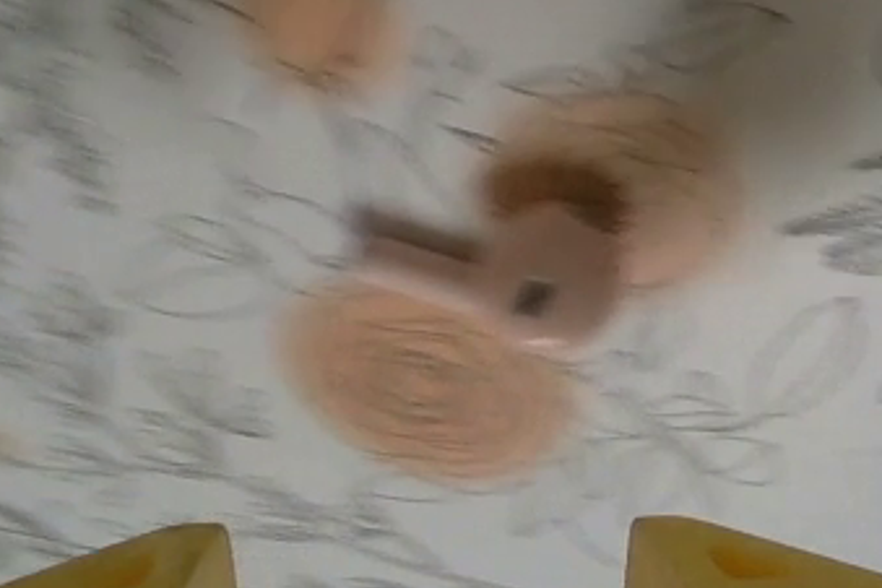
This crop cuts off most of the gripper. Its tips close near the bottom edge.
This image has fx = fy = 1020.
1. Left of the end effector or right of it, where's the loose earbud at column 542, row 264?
right
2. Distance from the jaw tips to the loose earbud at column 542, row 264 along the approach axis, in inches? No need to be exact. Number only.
1
